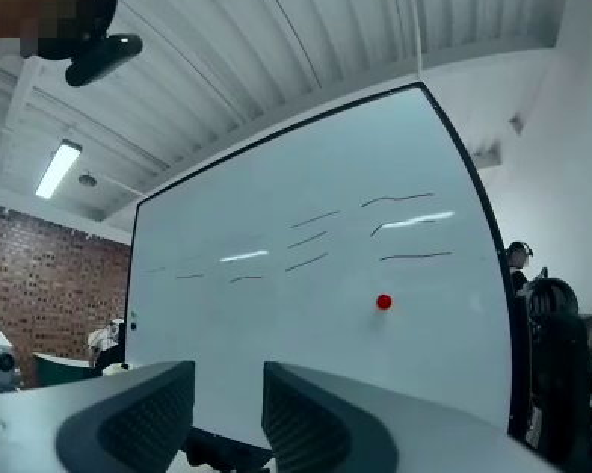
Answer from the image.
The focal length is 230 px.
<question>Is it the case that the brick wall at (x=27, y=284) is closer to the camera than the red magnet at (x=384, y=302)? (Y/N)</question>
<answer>N.</answer>
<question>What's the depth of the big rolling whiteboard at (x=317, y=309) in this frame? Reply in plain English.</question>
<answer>That's 0.52m.</answer>
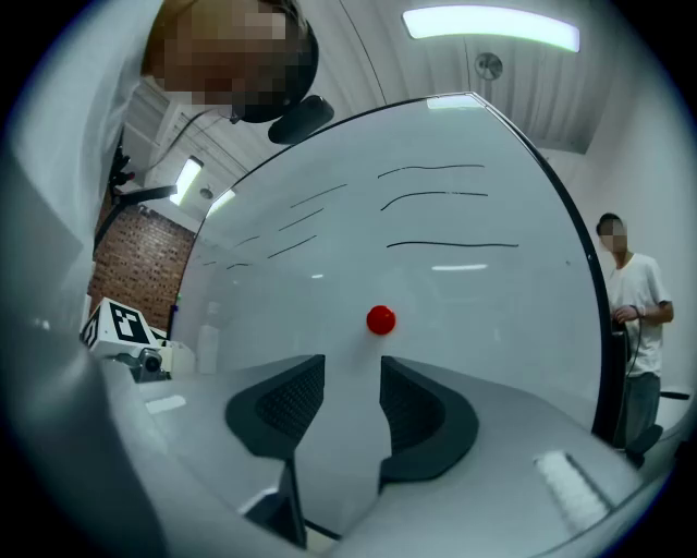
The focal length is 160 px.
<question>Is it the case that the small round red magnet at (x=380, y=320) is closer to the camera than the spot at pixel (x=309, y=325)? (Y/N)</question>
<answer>Y.</answer>
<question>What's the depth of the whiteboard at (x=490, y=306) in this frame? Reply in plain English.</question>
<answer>That's 0.12m.</answer>
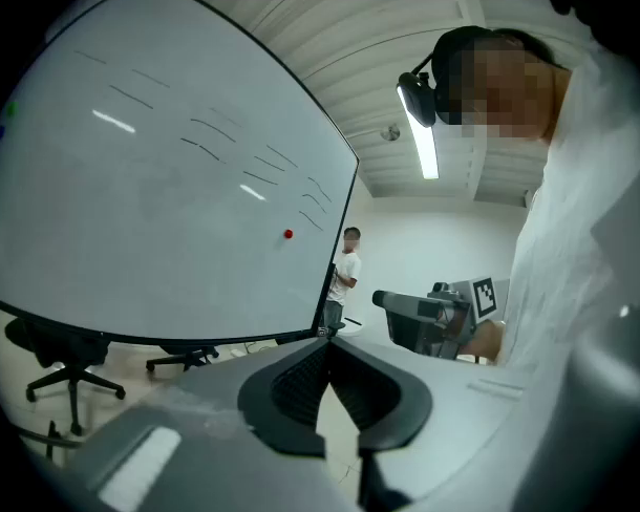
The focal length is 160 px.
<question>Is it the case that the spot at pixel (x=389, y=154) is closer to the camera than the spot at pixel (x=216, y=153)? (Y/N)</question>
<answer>N.</answer>
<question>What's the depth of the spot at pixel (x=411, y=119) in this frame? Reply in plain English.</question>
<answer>That's 0.99m.</answer>
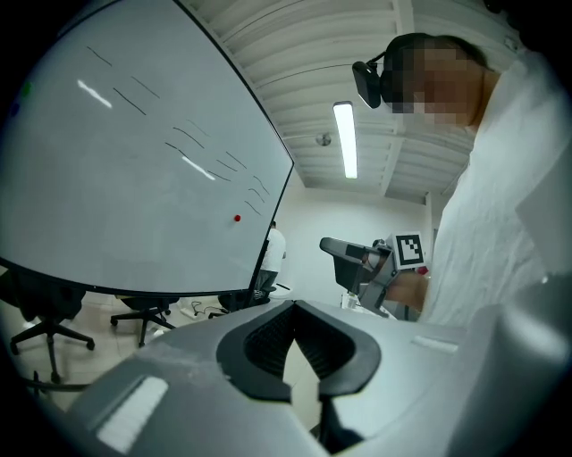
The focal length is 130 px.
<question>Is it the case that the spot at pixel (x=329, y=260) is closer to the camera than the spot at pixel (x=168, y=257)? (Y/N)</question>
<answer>N.</answer>
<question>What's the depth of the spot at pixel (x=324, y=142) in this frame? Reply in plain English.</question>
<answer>That's 1.51m.</answer>
